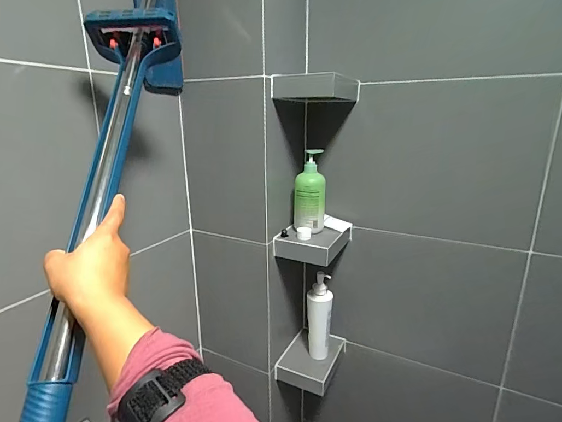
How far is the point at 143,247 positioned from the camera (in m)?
0.905

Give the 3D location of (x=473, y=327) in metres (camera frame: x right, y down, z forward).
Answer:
(0.624, 0.378, 1.081)

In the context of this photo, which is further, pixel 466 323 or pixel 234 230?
pixel 466 323

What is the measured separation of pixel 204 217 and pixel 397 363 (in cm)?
83.2

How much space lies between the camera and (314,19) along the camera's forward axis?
0.907m

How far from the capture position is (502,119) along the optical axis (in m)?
0.930

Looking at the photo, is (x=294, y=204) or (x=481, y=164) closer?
(x=294, y=204)

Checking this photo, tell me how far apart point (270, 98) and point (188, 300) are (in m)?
0.641

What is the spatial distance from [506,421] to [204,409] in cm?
139.0

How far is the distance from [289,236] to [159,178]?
15.04 inches

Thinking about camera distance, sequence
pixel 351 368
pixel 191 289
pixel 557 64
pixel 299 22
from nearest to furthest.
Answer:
pixel 557 64
pixel 299 22
pixel 191 289
pixel 351 368

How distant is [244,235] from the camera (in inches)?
35.18

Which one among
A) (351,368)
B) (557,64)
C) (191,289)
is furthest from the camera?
(351,368)

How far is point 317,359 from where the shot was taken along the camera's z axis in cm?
101.4

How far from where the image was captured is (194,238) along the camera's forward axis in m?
0.972

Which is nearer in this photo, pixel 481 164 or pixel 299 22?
pixel 299 22

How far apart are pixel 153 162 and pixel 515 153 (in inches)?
37.96

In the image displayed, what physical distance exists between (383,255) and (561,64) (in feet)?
2.130

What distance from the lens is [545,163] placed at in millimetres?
775

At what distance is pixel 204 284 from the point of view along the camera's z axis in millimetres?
1013

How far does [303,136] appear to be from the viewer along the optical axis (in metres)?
1.004

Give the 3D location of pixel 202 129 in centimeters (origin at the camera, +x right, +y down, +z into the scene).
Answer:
(-20.7, -21.5, 88.3)

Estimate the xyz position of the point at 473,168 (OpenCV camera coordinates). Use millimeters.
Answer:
(642, -142, 1117)
